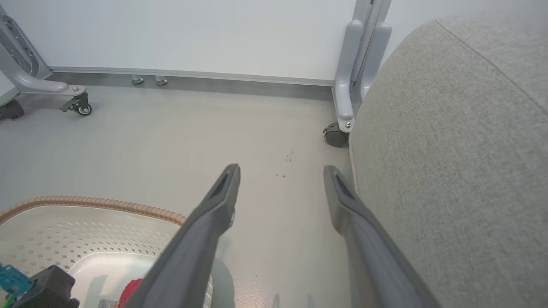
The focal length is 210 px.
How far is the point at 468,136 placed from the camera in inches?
5.63

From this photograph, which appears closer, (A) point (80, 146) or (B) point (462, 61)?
(B) point (462, 61)

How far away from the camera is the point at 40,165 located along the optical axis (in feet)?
1.607

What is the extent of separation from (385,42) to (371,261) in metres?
0.585

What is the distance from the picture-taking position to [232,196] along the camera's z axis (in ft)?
0.306

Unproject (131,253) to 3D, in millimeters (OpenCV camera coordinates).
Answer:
(-235, 164, 341)

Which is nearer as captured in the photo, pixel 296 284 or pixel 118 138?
pixel 296 284

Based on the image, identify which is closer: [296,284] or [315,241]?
[296,284]

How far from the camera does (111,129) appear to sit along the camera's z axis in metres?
0.571

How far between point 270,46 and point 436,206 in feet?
1.735

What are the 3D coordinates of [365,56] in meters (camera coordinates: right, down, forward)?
(0.235, -0.247, 0.530)

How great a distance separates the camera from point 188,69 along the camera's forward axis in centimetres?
62.3

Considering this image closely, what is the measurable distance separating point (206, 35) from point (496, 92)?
58.6 cm

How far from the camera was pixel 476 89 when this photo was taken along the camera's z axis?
15.3 cm

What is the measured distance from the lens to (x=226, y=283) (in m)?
0.335

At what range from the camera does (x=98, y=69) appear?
648 mm

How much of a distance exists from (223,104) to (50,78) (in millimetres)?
606
